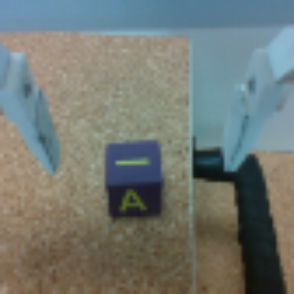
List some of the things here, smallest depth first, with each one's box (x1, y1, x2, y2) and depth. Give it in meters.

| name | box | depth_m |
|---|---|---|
| purple cube | [105, 140, 164, 217] | 0.220 |
| black handle | [192, 147, 287, 294] | 0.287 |

